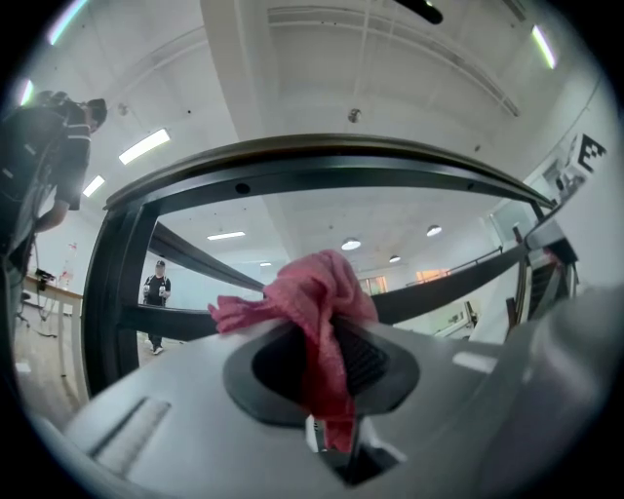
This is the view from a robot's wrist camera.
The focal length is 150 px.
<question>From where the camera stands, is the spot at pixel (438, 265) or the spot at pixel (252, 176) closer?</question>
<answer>The spot at pixel (252, 176).</answer>
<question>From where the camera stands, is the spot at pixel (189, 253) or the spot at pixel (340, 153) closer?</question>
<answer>The spot at pixel (340, 153).</answer>
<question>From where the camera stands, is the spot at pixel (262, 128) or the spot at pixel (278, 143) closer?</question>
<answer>The spot at pixel (278, 143).</answer>
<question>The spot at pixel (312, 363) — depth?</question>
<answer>9.3 centimeters.</answer>
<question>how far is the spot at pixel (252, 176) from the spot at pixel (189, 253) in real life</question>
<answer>42.3 centimeters.</answer>
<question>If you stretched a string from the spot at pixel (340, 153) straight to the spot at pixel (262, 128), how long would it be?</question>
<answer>136.8 centimeters.</answer>
